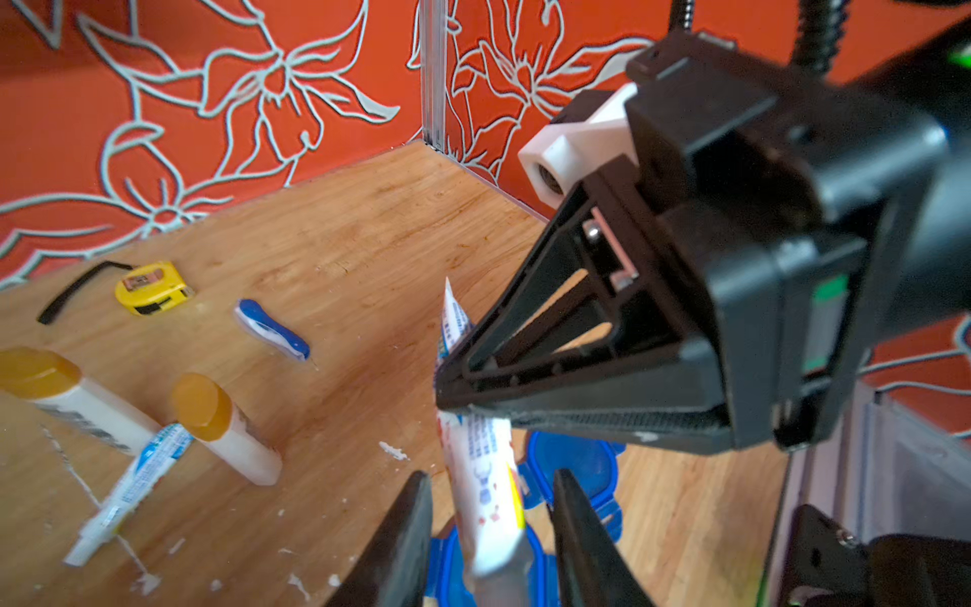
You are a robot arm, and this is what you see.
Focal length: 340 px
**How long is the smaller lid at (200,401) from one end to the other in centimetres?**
About 4.0 centimetres.

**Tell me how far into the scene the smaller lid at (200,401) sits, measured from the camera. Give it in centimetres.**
About 20.4 centimetres.

